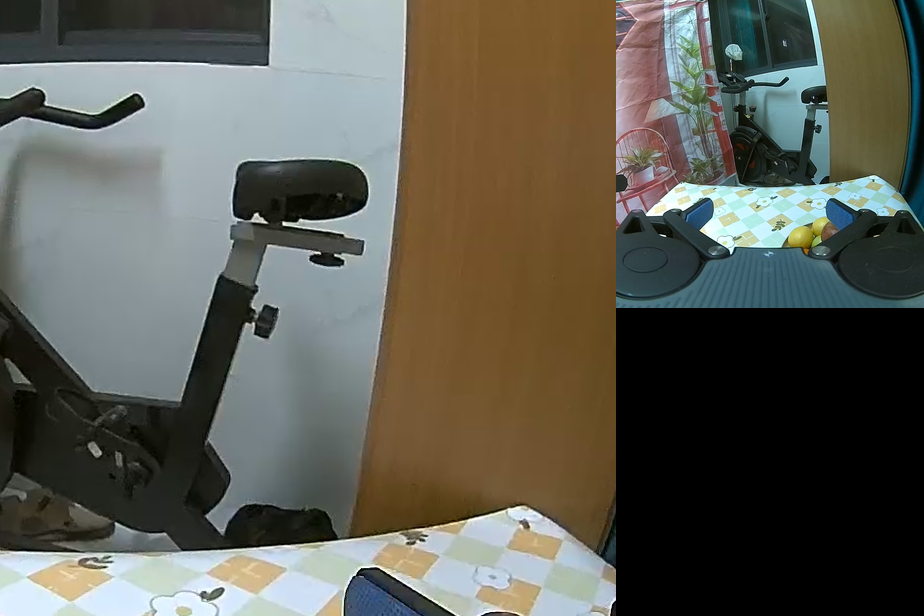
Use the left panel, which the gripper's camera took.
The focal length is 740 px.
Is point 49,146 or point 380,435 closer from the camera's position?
point 380,435

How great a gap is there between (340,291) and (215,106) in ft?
1.34

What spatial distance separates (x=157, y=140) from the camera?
4.499 feet

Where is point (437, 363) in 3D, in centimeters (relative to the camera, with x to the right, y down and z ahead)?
(13.8, 5.5, 78.4)

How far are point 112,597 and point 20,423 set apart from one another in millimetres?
778

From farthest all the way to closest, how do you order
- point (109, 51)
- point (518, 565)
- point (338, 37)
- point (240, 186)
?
point (109, 51)
point (338, 37)
point (240, 186)
point (518, 565)

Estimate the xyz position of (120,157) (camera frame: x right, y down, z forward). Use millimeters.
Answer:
(-350, -293, 1388)

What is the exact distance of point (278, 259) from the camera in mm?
1398

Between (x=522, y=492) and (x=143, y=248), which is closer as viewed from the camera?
(x=522, y=492)

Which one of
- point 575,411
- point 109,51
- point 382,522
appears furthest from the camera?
point 109,51

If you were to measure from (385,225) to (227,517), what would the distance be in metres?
0.67

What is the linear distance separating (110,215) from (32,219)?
174mm

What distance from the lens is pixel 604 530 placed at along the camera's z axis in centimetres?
79.9

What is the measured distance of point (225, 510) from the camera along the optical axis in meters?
1.49

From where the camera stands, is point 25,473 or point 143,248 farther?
point 143,248

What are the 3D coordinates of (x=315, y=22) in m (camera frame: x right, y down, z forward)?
(0.036, -0.510, 1.284)

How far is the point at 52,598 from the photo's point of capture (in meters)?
0.55

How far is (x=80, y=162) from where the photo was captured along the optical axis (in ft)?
4.60

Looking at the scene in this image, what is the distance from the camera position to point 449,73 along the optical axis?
713 mm

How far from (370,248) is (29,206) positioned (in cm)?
68.6

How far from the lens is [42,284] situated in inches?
57.85

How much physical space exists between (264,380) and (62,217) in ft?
1.70

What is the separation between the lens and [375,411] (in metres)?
0.81
